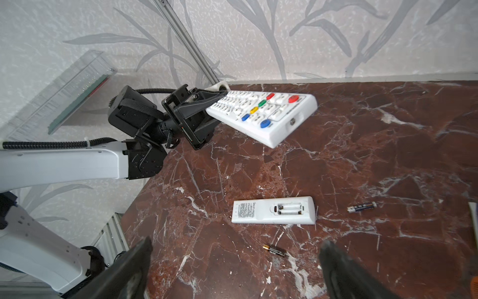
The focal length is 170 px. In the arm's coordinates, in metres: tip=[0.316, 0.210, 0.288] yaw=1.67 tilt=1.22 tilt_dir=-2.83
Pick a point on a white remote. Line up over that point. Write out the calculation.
White remote: at (266, 115)
Spot straight below the gripper: (315, 282)
Offset right in the image ≈ 0.033 m (measured parallel to the ground, though from here the point appears left of the landing spot)
Offset up in the image ≈ 0.090 m
Image right, in the arm's axes = (cos(yaw), sin(yaw)) = (cos(1.67), sin(1.67)) = (-0.099, 0.995)
Image up, in the arm's axes = (-sin(yaw), cos(yaw)) = (-0.995, -0.099)
Move = offset right · image right + offset up · image up = 0.033 · (-0.099, 0.995) + 0.090 · (-0.995, -0.099) = (-0.093, 0.024) m
Target = tip + move = (0.316, 0.210) + (-0.093, 0.024) = (0.223, 0.234) m
Distance to move = √((-0.093)² + 0.024²) = 0.096 m
Lined up before the move (within 0.02 m)? 0.096 ≥ 0.02, so no
